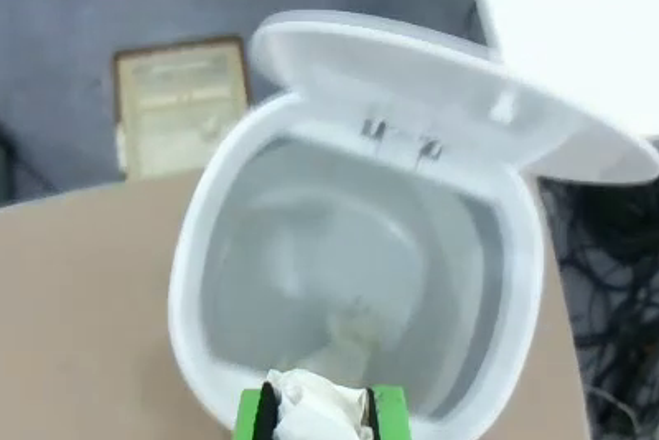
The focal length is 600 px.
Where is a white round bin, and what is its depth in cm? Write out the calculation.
Location: (363, 233)
Endpoints: (201, 178), (537, 305)
Span in the image = √((537 − 201)² + (305 − 178)²) = 359 px
Actual span ≈ 13.3 cm
Depth = focal length × actual span / span in the image = 600 × 13.3 / 359 = 22.2 cm
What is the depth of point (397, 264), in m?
0.25
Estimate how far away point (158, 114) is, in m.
1.06
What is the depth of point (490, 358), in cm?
22.2
